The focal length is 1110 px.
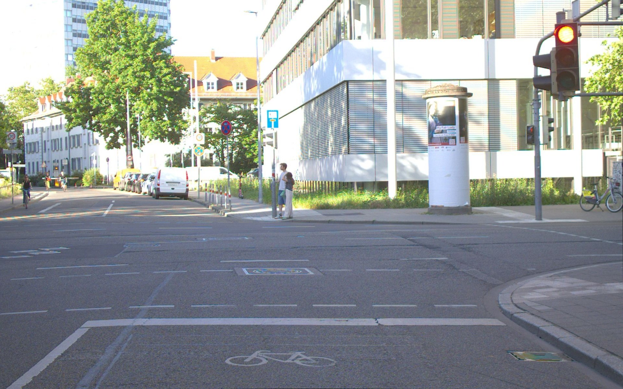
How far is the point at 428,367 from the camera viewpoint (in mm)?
8971

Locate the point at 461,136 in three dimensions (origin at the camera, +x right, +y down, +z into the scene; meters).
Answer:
(4.93, -1.74, 36.09)

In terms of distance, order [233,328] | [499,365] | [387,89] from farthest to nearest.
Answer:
1. [387,89]
2. [233,328]
3. [499,365]

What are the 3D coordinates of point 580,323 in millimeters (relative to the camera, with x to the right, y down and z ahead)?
(2674, 1307, 10971)

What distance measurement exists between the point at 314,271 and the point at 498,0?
3326cm

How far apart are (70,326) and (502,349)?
4.37 meters

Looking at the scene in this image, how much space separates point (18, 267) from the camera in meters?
18.5

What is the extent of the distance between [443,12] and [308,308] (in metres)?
41.3

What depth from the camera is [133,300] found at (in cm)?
1330

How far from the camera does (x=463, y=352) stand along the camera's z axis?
9.70 m

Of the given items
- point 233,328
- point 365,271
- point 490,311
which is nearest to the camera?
point 233,328

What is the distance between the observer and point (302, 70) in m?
70.1

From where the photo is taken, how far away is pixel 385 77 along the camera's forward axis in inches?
1849

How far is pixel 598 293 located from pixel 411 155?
33.7m

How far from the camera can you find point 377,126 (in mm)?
47140

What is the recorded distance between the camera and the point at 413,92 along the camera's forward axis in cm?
4727

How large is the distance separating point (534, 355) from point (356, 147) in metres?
37.8

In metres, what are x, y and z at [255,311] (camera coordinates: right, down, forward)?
(-0.59, 1.32, 12.23)

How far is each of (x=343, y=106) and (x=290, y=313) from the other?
1540 inches

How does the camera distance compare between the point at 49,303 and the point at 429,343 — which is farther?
the point at 49,303

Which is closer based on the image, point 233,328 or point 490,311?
point 233,328

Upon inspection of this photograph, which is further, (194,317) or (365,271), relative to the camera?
(365,271)

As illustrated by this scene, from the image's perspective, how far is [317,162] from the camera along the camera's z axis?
6130cm
